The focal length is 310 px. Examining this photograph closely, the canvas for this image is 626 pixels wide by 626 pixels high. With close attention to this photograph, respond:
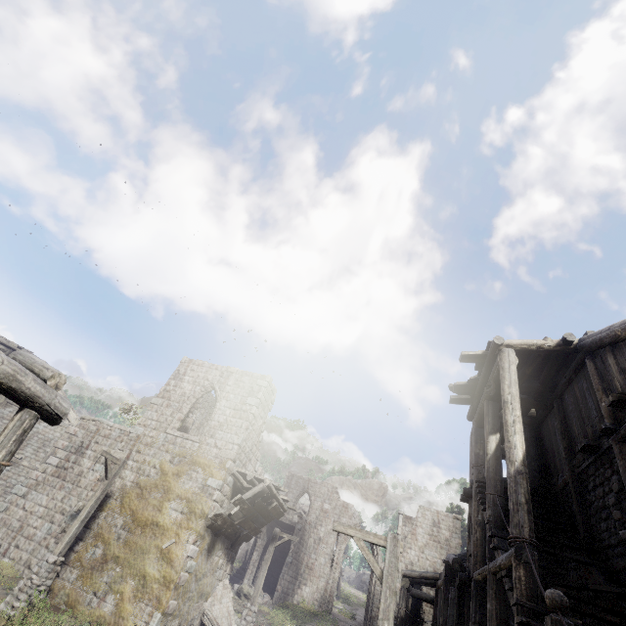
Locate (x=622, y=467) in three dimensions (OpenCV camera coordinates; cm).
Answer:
(664, 330, 671)

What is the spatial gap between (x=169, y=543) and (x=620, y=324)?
16.8m

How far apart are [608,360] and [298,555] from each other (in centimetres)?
3192

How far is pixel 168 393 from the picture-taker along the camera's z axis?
1797 cm

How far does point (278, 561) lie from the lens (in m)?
31.5

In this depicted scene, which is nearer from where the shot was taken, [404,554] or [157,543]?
[157,543]

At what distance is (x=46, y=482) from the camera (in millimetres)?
16453

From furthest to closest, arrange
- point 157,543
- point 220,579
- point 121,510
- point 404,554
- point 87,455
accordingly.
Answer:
1. point 404,554
2. point 87,455
3. point 220,579
4. point 121,510
5. point 157,543

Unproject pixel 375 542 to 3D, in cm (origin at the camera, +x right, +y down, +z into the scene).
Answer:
(137, 507, 692)

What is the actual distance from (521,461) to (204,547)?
13.4 m

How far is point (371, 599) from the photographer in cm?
2861

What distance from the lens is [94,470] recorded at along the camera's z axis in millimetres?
16609

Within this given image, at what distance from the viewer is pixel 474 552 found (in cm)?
974

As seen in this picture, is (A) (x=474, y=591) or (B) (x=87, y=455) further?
(B) (x=87, y=455)

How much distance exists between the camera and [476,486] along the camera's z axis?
10609 mm

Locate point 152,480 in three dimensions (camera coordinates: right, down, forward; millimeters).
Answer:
(-7542, 7863, 14672)

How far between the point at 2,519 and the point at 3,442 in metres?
15.4

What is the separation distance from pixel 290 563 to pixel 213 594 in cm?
1537

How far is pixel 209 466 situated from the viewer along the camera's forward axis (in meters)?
14.9

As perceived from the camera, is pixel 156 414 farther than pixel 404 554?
No

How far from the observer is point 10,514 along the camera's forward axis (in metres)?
15.5

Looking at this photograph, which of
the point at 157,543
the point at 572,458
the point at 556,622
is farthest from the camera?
the point at 157,543

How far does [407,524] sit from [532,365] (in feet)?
117
